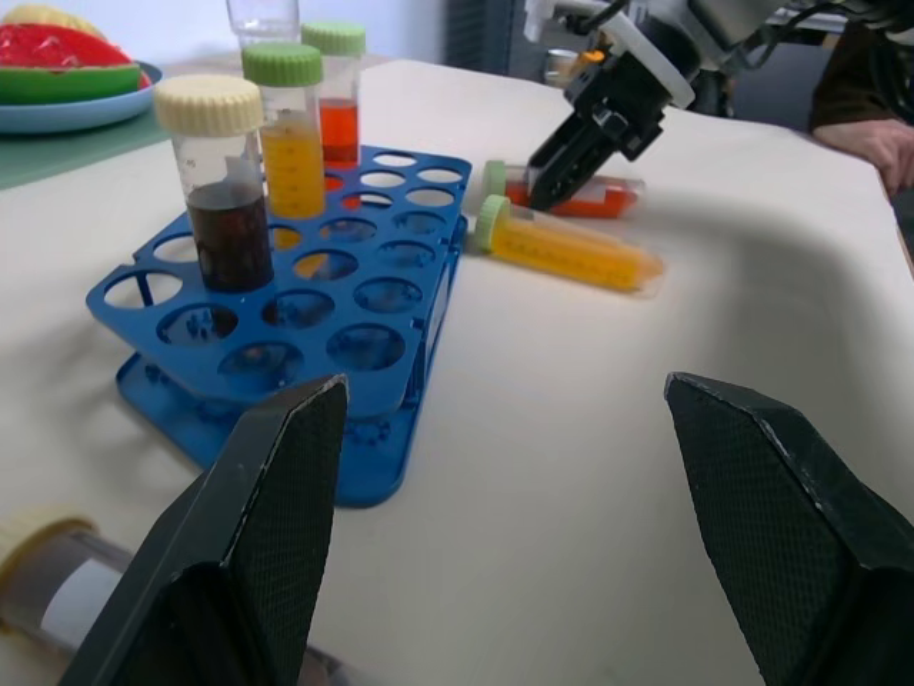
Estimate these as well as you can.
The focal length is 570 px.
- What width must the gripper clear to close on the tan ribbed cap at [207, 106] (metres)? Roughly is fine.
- 0.04 metres
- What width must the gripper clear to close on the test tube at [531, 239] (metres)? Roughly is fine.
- 0.03 metres
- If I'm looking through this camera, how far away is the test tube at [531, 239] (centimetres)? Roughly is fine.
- 34 centimetres
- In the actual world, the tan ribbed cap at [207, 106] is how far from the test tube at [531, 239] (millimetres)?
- 203 millimetres
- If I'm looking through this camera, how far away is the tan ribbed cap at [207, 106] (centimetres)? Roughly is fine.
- 18 centimetres
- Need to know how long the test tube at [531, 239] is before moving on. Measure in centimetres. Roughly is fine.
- 11 centimetres
